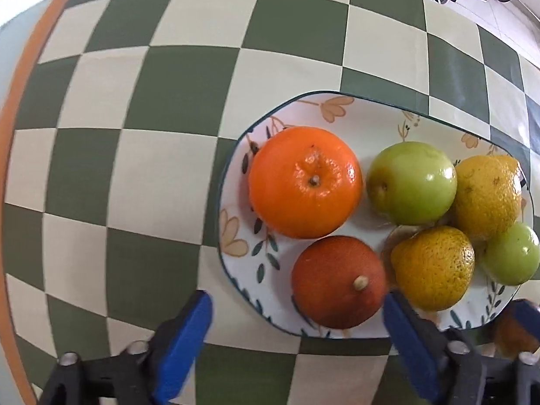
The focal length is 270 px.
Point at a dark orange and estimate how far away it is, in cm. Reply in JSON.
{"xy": [339, 282], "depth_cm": 12.7}
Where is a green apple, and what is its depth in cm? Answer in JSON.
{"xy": [411, 182], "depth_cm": 13.4}
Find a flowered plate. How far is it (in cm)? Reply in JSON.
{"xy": [232, 247], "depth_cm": 15.2}
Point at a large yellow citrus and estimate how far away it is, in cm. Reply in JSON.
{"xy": [487, 197], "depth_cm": 13.5}
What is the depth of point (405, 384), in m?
0.203
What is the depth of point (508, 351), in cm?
17.9
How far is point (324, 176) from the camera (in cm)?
12.5
